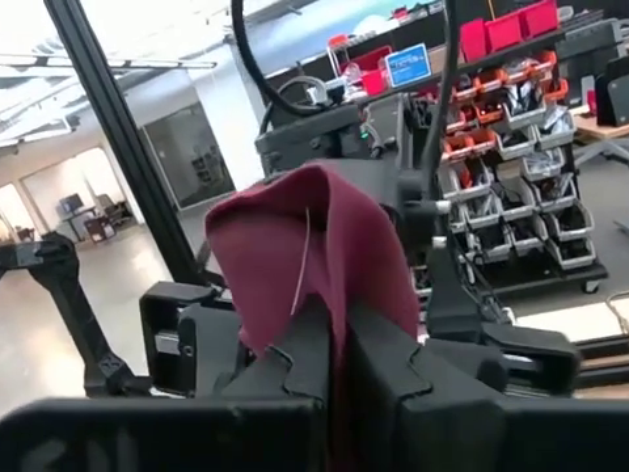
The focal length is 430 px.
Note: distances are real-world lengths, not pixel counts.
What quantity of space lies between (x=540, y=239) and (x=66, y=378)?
333.0 cm

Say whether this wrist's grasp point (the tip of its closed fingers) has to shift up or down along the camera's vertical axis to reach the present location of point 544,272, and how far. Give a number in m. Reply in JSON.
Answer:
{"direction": "down", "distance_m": 0.165}

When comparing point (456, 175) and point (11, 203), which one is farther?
point (11, 203)

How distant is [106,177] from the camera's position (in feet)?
16.27

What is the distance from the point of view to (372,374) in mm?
70

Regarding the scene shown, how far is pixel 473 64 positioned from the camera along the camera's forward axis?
6.507ft

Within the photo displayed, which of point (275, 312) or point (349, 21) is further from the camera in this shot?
point (349, 21)

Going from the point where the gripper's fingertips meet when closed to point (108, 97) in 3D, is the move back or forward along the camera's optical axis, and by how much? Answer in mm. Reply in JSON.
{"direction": "forward", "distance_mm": 434}

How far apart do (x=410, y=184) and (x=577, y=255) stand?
2.35 meters

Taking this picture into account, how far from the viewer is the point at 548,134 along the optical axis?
78.69 inches

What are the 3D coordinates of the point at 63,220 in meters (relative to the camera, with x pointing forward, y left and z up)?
(4.922, 3.055, 0.183)

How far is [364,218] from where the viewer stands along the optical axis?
97mm

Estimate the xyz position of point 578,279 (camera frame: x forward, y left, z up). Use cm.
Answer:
(211.5, -126.8, -21.2)

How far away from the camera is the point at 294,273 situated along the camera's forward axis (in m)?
0.10

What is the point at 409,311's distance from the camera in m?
0.10

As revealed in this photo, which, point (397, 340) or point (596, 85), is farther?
point (596, 85)

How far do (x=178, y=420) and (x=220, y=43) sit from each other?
230.48 inches

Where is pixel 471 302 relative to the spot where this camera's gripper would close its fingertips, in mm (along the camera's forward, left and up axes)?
(461, -202, -68)

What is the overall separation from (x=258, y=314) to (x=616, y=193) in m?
3.70

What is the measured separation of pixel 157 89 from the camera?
511.4 cm

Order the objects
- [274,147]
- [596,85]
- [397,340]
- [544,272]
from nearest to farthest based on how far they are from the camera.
[397,340] < [274,147] < [596,85] < [544,272]

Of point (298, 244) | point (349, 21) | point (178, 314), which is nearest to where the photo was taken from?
point (298, 244)

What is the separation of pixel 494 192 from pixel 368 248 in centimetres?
226.1

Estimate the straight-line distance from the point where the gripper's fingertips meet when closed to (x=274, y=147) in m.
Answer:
0.15

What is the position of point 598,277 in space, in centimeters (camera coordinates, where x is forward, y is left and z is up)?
(209.8, -134.9, -19.8)

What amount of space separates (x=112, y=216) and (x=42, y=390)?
2496 mm

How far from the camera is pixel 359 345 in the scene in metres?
0.08
